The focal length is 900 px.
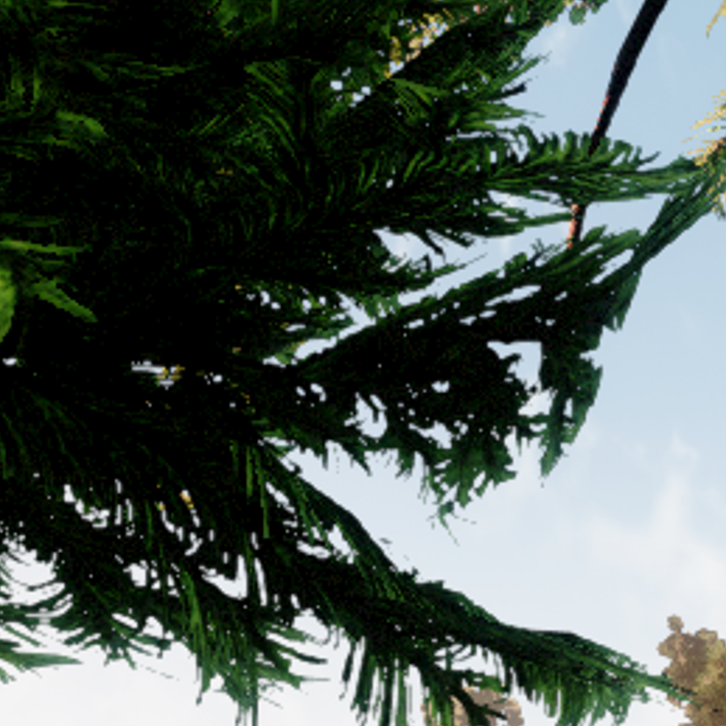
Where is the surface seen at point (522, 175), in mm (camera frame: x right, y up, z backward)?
(288, 325, -1622)

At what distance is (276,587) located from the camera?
2.52m

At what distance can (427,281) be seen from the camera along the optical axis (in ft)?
7.03

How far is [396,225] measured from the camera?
1927mm

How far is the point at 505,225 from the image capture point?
187 cm

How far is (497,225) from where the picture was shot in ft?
6.12

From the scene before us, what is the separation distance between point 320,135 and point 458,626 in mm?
1427

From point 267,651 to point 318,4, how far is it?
9.93 ft

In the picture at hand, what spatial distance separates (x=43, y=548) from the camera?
9.05ft

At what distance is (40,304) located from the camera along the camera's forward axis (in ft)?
7.23

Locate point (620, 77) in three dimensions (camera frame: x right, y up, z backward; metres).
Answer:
(1.95, 2.11, -6.88)

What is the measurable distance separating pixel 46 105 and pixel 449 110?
0.63m

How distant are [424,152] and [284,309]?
28.8 inches

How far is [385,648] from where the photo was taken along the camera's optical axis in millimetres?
2719

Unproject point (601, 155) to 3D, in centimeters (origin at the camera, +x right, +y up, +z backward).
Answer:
(38, 32, -145)

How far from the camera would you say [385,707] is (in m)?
2.78
